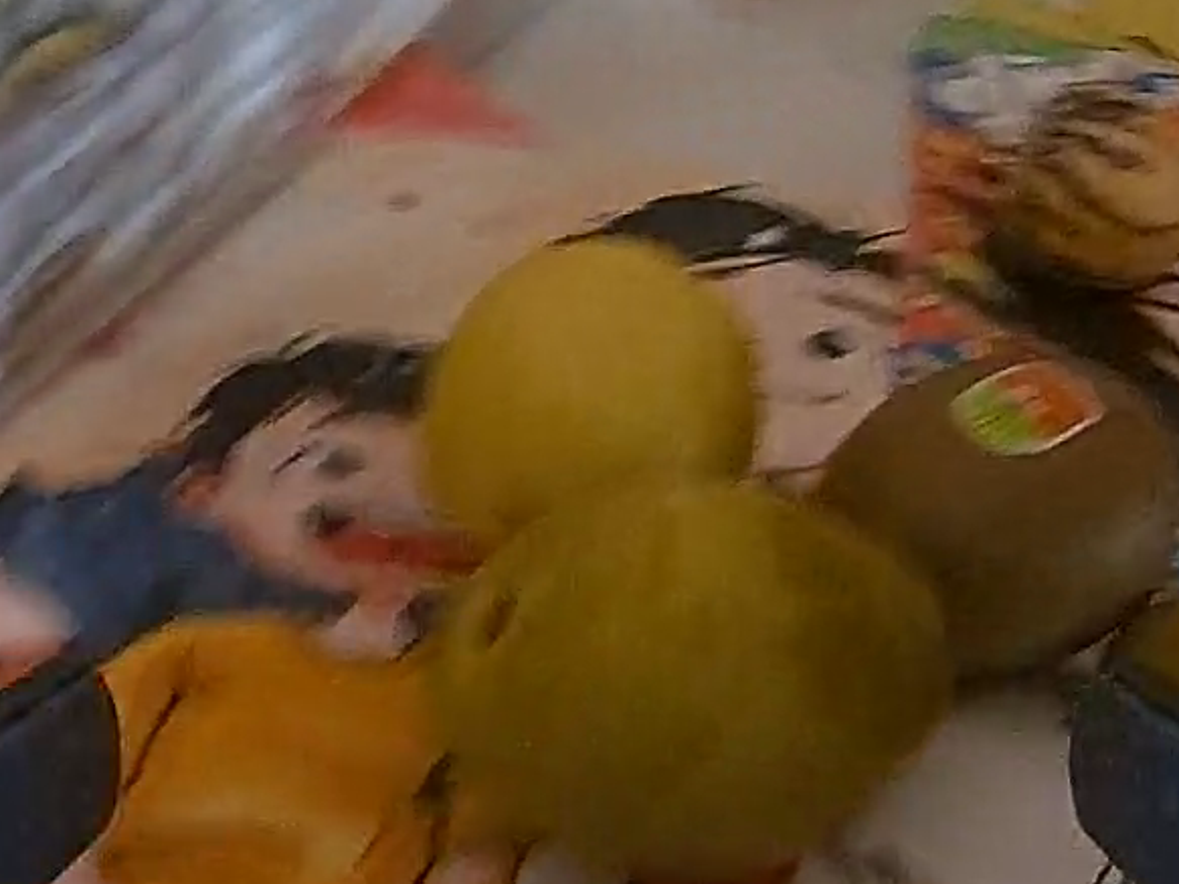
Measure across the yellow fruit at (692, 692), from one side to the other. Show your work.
Actual span: about 5.0 cm
Edge pixels: (655, 484), (726, 878)
Apparent span = sqrt((726 - 655)^2 + (878 - 484)^2) = 400 px
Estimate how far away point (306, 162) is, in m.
0.333
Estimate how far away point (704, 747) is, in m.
0.166
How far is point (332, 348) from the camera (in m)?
0.296
